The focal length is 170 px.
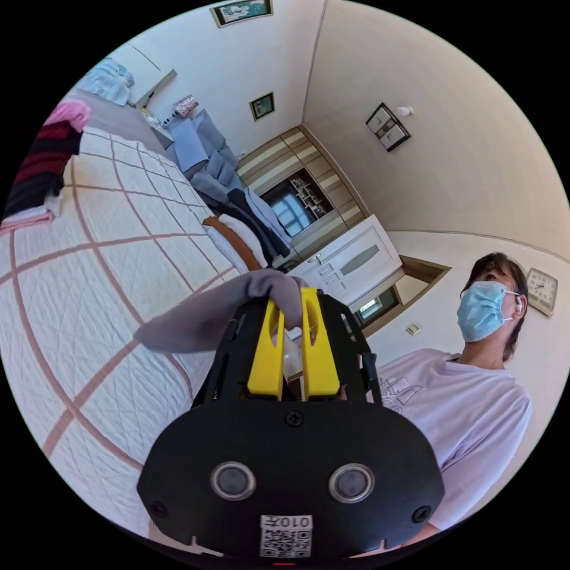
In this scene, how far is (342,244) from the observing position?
7.442 ft

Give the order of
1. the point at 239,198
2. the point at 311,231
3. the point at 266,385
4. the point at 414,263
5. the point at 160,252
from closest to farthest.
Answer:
the point at 266,385
the point at 160,252
the point at 239,198
the point at 414,263
the point at 311,231

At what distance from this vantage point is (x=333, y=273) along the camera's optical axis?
2.387m

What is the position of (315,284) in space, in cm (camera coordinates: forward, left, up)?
(246.6, -42.8, 10.9)

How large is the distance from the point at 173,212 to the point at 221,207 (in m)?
0.231

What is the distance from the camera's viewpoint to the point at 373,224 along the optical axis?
2.138 m

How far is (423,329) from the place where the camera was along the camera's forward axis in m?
1.161

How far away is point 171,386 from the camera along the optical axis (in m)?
0.218

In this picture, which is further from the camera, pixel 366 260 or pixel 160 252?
pixel 366 260

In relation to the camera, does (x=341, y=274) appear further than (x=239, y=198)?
Yes

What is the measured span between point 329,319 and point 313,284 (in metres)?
2.415

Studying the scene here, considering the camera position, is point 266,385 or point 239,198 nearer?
point 266,385

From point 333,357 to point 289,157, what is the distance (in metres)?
4.576

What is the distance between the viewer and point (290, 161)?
10.840 ft

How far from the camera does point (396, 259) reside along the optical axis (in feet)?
7.381

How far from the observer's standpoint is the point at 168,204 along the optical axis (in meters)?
0.521

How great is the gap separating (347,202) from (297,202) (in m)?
1.218

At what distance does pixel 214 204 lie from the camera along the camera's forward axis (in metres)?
2.371

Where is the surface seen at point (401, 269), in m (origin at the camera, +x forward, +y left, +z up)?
(2.320, -1.857, 0.359)

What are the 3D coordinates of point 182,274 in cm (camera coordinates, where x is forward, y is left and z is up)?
(40.8, 29.1, 4.6)

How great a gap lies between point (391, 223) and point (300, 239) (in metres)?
2.136

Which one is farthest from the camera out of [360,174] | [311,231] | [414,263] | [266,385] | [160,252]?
[311,231]

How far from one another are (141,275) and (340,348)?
1.296 ft
